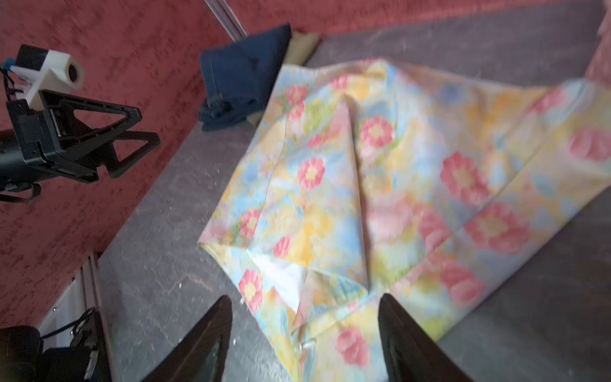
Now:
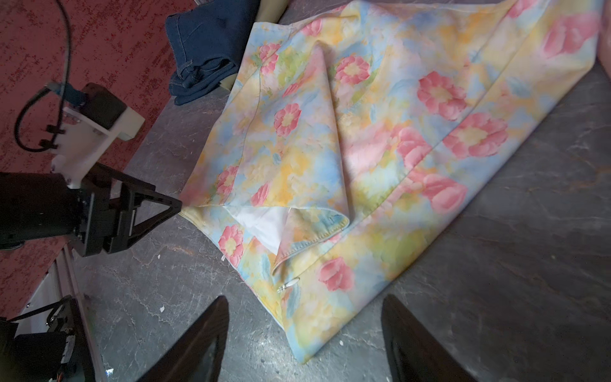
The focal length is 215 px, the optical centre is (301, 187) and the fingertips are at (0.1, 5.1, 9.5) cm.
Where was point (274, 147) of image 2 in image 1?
[297, 199]
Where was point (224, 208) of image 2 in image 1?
[246, 252]
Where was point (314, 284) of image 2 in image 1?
[330, 352]
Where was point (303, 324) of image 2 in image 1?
out of view
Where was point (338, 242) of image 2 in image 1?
[355, 311]
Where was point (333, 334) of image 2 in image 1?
out of view
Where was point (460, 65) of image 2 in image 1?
[484, 147]
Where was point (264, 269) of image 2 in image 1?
[282, 323]
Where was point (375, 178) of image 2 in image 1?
[394, 251]
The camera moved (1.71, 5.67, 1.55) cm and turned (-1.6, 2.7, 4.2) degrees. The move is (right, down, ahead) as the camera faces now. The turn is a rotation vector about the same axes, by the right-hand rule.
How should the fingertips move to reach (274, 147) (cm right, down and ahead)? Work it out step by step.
Same point in image 1: (297, 199)
Lens distortion: small, but non-square pixels can throw off triangulation
Depth by eye ≈ 28.0 cm
Right of the camera ≈ -3.6 cm
Down from the camera ≈ -4.8 cm
Offset = (right, down, depth) - fingertips = (-3.6, -4.8, 28.0) - (0.1, 5.1, 9.5) = (-3.7, -9.9, 18.5) cm
Would the fingertips close on that exact spot? no
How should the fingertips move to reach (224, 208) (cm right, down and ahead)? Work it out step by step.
Same point in image 1: (246, 252)
Lens distortion: small, but non-square pixels can throw off triangulation
Depth by eye ≈ 29.5 cm
Right of the camera = (x - centre x) × depth / focal length = (224 - 301) × 29.5 / 215 = -10.6 cm
Down from the camera = (y - centre y) × depth / focal length = (208 - 187) × 29.5 / 215 = 2.9 cm
Offset = (right, down, depth) - fingertips = (-10.6, 2.9, 29.5) - (0.1, 5.1, 9.5) = (-10.7, -2.2, 20.0) cm
Would the fingertips close on that exact spot? no
